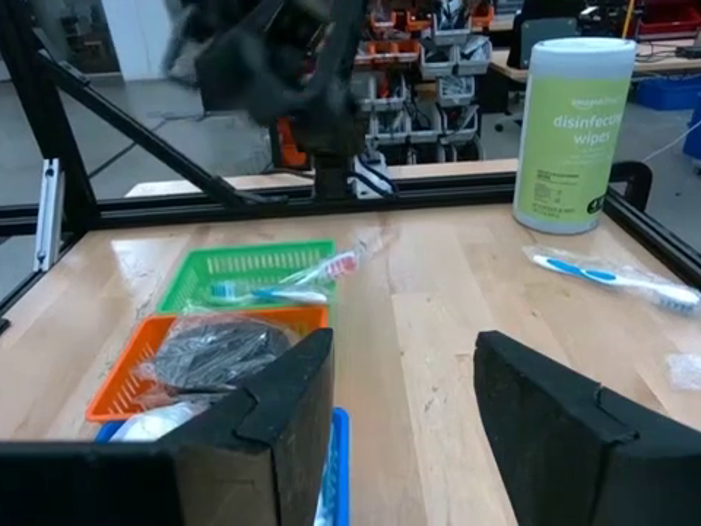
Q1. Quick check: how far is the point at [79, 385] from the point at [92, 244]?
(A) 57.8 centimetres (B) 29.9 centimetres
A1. B

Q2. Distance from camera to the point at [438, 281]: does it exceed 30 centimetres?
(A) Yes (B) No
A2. A

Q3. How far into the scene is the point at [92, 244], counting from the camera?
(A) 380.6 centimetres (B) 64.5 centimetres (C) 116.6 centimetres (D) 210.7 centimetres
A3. B

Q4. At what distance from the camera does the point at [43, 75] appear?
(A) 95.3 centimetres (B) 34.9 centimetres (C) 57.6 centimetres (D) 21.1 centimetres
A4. C

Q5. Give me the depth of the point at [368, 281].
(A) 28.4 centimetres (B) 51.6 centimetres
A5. B

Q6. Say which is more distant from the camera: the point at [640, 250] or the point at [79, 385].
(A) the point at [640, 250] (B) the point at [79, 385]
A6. A

